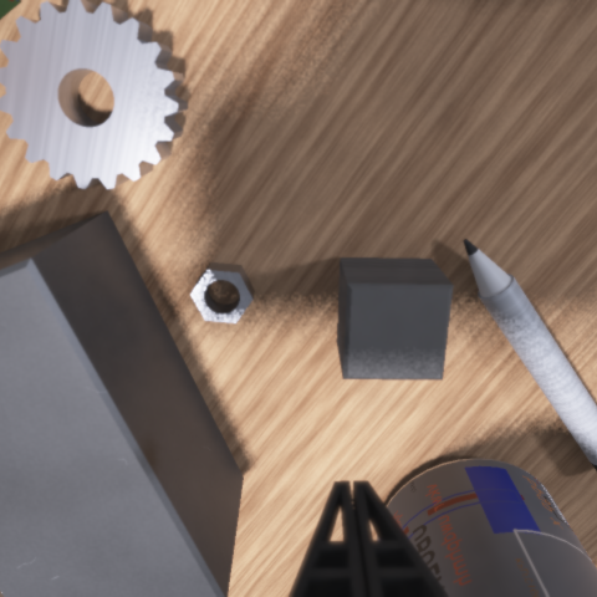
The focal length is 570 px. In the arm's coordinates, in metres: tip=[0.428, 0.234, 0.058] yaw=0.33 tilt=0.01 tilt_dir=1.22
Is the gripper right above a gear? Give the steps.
Gear: pixel (57, 81)
Spot straight below the gripper: (328, 329)
Error right in the image ≈ -0.070 m
Error up in the image ≈ 0.074 m
Image right, in the arm's axes = (cos(yaw), sin(yaw)) = (cos(0.33), sin(0.33)) = (0.946, 0.324)
Image up, in the arm's axes = (-sin(yaw), cos(yaw)) = (-0.324, 0.946)
Move = error right × image right + error up × image up = -0.070 × (0.946, 0.324) + 0.074 × (-0.324, 0.946) = (-0.090, 0.047) m
Goal = tip + move = (0.428, 0.234) + (-0.090, 0.047) = (0.338, 0.281) m
Distance to move = √((-0.090)² + 0.047²) = 0.102 m
Lined up (within 0.02 m)? 0.102 ≥ 0.02, so no
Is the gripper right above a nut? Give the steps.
Nut: pixel (222, 309)
Spot straight below the gripper: (328, 329)
Error right in the image ≈ -0.033 m
Error up in the image ≈ 0.009 m
Image right, in the arm's axes = (cos(yaw), sin(yaw)) = (cos(0.33), sin(0.33)) = (0.946, 0.324)
Image up, in the arm's axes = (-sin(yaw), cos(yaw)) = (-0.324, 0.946)
Move = error right × image right + error up × image up = -0.033 × (0.946, 0.324) + 0.009 × (-0.324, 0.946) = (-0.034, -0.002) m
Goal = tip + move = (0.428, 0.234) + (-0.034, -0.002) = (0.394, 0.232) m
Distance to move = √((-0.034)² + (-0.002)²) = 0.034 m
Lined up (within 0.02 m)? 0.034 ≥ 0.02, so no
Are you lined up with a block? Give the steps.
Block: pixel (392, 319)
Spot straight below the gripper: (328, 329)
Error right in the image ≈ 0.016 m
Error up in the image ≈ 0.015 m
Image right, in the arm's axes = (cos(yaw), sin(yaw)) = (cos(0.33), sin(0.33)) = (0.946, 0.324)
Image up, in the arm's axes = (-sin(yaw), cos(yaw)) = (-0.324, 0.946)
Move = error right × image right + error up × image up = 0.016 × (0.946, 0.324) + 0.015 × (-0.324, 0.946) = (0.010, 0.019) m
Goal = tip + move = (0.428, 0.234) + (0.010, 0.019) = (0.438, 0.253) m
Distance to move = √(0.010² + 0.019²) = 0.021 m
Lined up (within 0.02 m)? 0.021 ≥ 0.02, so no
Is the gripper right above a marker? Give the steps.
Marker: pixel (550, 367)
Spot straight below the gripper: (328, 329)
Error right in the image ≈ 0.069 m
Error up in the image ≈ -0.008 m
Image right, in the arm's axes = (cos(yaw), sin(yaw)) = (cos(0.33), sin(0.33)) = (0.946, 0.324)
Image up, in the arm's axes = (-sin(yaw), cos(yaw)) = (-0.324, 0.946)
Move = error right × image right + error up × image up = 0.069 × (0.946, 0.324) + (-0.008) × (-0.324, 0.946) = (0.068, 0.015) m
Goal = tip + move = (0.428, 0.234) + (0.068, 0.015) = (0.496, 0.249) m
Distance to move = √(0.068² + 0.015²) = 0.070 m
Lined up (within 0.02 m)? 0.070 ≥ 0.02, so no
